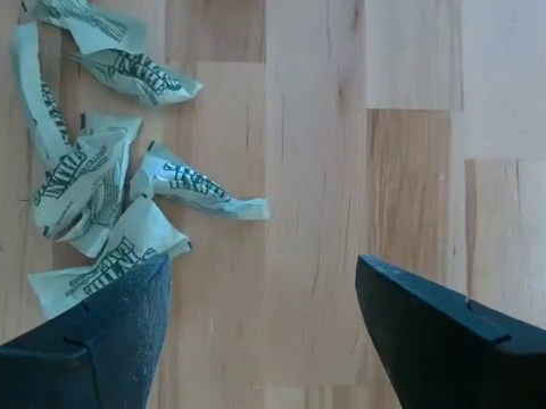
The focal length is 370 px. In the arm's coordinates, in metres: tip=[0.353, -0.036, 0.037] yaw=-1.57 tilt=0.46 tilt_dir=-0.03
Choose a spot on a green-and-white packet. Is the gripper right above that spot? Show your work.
Green-and-white packet: at (165, 177)
Where the gripper would land: (254, 261)
Gap right in the picture ≈ -0.035 m
Gap up in the picture ≈ 0.033 m
Picture right, in the arm's axes = (cos(yaw), sin(yaw)) = (cos(-1.57), sin(-1.57)) = (0.001, -1.000)
Picture up, in the arm's axes = (-sin(yaw), cos(yaw)) = (1.000, 0.001)
Move = gap right × picture right + gap up × picture up = -0.035 × (0.001, -1.000) + 0.033 × (1.000, 0.001) = (0.033, 0.035) m
Goal = tip + move = (0.353, -0.036) + (0.033, 0.035) = (0.386, -0.001) m
Distance to move = √(0.033² + 0.035²) = 0.048 m
Lined up (within 0.02 m)? 0.048 ≥ 0.02, so no
